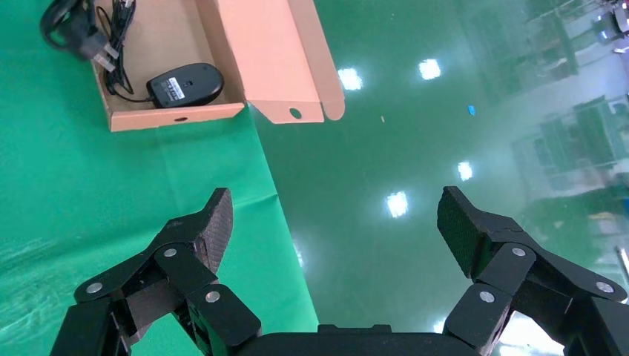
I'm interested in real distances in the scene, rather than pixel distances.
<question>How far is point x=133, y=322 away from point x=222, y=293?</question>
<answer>1.3 inches</answer>
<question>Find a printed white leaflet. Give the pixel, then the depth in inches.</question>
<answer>can't see any printed white leaflet</answer>
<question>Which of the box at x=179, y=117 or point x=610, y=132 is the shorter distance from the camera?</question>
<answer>the box at x=179, y=117</answer>
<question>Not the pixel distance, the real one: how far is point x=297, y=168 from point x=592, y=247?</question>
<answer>49.4 inches</answer>
